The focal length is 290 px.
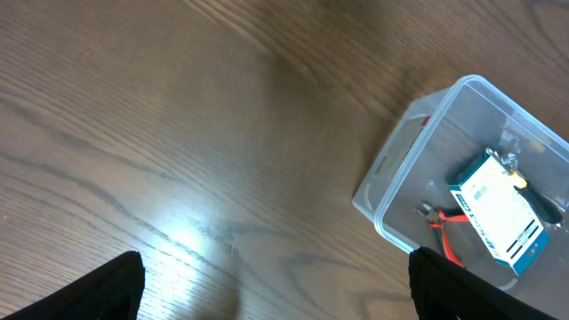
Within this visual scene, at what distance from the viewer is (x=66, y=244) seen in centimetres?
32.4

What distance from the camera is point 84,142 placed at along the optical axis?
319 millimetres

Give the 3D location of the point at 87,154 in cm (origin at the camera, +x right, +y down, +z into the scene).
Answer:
(-22.3, -0.7, 32.1)

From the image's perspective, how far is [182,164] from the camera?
1.104 ft

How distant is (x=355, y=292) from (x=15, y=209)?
0.412 m

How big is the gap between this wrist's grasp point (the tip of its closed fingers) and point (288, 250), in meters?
0.278

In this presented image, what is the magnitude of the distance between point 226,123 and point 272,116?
0.055 meters

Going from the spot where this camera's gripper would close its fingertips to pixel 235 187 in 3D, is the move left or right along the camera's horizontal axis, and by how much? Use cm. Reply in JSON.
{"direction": "left", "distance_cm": 6.0}

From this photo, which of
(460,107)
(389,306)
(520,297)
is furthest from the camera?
(520,297)

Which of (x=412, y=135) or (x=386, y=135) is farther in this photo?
(x=386, y=135)

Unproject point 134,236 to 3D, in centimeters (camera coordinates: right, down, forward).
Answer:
(-17.7, 8.9, 33.4)

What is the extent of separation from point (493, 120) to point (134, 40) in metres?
0.416

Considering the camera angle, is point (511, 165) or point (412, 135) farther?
point (511, 165)

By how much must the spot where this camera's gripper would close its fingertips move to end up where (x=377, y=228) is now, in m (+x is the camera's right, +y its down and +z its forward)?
(0.086, 0.030, 0.175)

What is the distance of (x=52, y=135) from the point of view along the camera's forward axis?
0.314 m

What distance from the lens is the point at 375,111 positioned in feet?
1.202

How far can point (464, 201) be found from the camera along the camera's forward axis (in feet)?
1.187

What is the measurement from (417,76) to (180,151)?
1.020 feet

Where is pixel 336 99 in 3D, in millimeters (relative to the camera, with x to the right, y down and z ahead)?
(62, -76, 358)

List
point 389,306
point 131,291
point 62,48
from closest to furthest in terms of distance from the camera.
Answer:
1. point 131,291
2. point 62,48
3. point 389,306

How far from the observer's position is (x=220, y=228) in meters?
0.348

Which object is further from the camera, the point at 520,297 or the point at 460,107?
the point at 520,297

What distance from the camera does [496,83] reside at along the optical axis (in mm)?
389

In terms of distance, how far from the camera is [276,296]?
1.193 feet

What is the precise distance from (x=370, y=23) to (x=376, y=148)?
0.157 m

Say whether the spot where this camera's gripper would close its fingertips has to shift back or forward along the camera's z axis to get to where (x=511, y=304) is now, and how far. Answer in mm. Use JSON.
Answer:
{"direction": "back", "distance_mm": 36}

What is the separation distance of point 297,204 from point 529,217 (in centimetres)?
30.6
